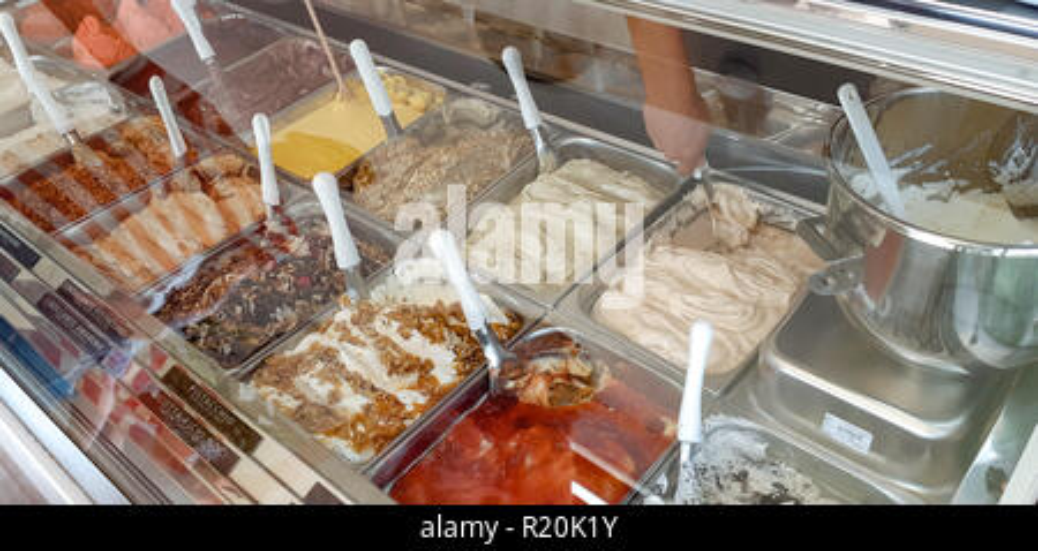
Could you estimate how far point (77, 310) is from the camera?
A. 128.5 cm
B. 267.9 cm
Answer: A. 128.5 cm
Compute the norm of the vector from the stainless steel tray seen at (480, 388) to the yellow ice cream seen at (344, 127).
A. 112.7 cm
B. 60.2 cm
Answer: B. 60.2 cm
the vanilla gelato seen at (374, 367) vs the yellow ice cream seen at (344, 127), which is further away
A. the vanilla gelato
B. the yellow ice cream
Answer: B. the yellow ice cream
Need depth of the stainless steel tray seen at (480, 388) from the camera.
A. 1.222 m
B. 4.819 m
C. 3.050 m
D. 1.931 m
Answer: A. 1.222 m
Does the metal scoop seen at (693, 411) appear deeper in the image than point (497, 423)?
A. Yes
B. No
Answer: B. No
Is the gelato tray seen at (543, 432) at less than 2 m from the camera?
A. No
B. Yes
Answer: B. Yes
